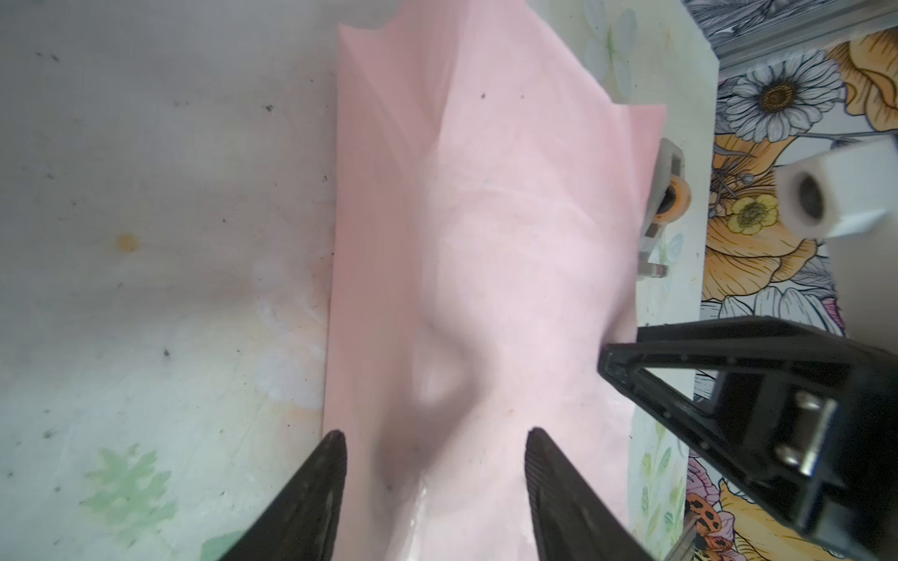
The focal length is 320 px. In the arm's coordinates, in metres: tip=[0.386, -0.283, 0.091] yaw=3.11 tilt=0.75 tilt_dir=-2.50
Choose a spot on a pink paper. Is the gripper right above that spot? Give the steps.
Pink paper: pixel (494, 162)
Where the gripper would land: (435, 452)
Error right in the image ≈ 0.013 m
Error up in the image ≈ 0.080 m
Image right, in the arm's axes = (cos(yaw), sin(yaw)) = (cos(3.11), sin(3.11)) = (-1.000, 0.032)
Image up, in the arm's axes = (-sin(yaw), cos(yaw)) = (-0.032, -1.000)
Move = error right × image right + error up × image up = 0.013 × (-1.000, 0.032) + 0.080 × (-0.032, -1.000) = (-0.016, -0.080) m
Target = tip + move = (0.386, -0.283) + (-0.016, -0.080) = (0.370, -0.363) m
Length of the move = √((-0.016)² + (-0.080)²) = 0.082 m
Lined up (within 0.02 m)? 0.082 ≥ 0.02, so no
